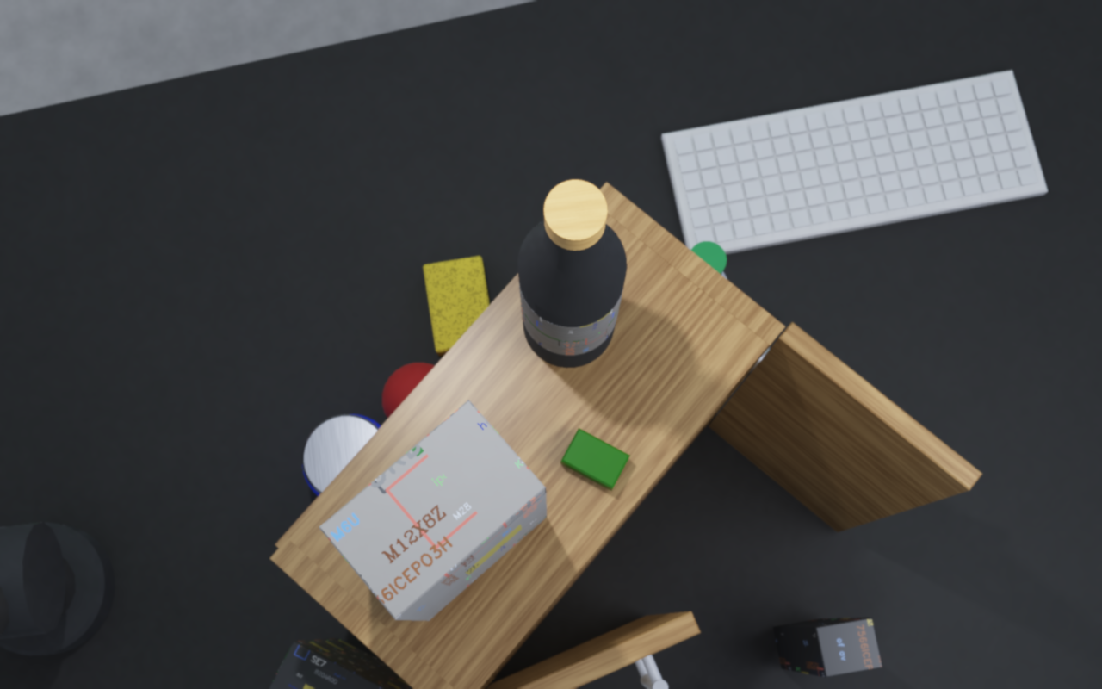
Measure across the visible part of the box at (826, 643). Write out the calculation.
True size ~ 4.3 cm
Edge pixels: (823, 618), (832, 675)
Size in pixels = sqrt((832 - 823)**2 + (675 - 618)**2) = 58 px
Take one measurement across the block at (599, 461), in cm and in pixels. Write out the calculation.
True size ~ 3.7 cm
Edge pixels: (569, 445), (621, 473)
Size in pixels = sqrt((621 - 569)**2 + (473 - 445)**2) = 59 px
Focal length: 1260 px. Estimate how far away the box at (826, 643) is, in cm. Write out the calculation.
Distance = focal length * true size / size in pixels = 1260 * 4.3 / 58 = 93.4 cm
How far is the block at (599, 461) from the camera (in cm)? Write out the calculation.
Distance = focal length * true size / size in pixels = 1260 * 3.7 / 59 = 79.0 cm
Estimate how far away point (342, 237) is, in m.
1.24
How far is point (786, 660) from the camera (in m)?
1.11
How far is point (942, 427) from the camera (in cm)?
119.6
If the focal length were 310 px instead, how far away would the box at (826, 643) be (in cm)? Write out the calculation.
Distance = focal length * true size / size in pixels = 310 * 4.3 / 58 = 23.0 cm
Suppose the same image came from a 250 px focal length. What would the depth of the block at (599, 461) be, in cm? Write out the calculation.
Distance = focal length * true size / size in pixels = 250 * 3.7 / 59 = 15.7 cm
